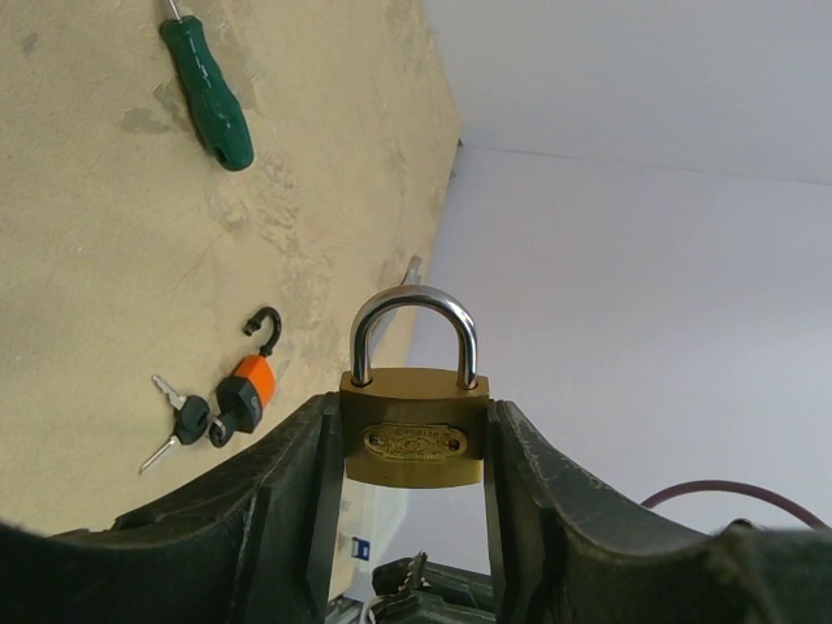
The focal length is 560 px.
If I crop a thin strip at a time from the right side, which of the screwdriver located at <212, 103> or the small brass padlock located at <411, 408> stays in the picture longer?
Answer: the screwdriver
If columns are counted from the image's right edge, is the small brass padlock located at <411, 408>'s column number minus the screwdriver located at <212, 103>'s positive or negative?
Answer: negative
